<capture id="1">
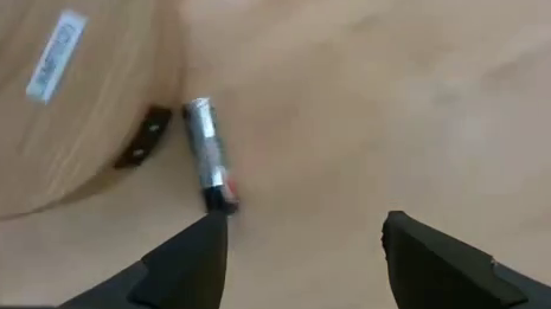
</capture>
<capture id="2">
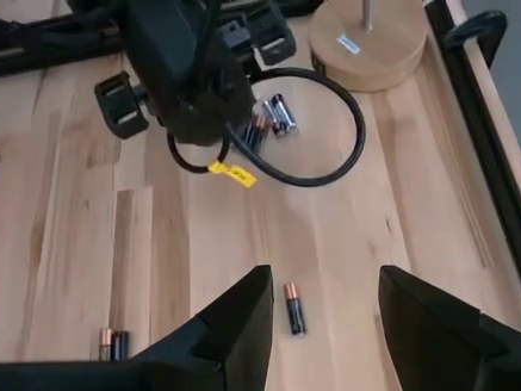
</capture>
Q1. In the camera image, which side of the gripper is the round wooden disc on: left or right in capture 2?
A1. right

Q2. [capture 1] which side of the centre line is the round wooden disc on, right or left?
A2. left

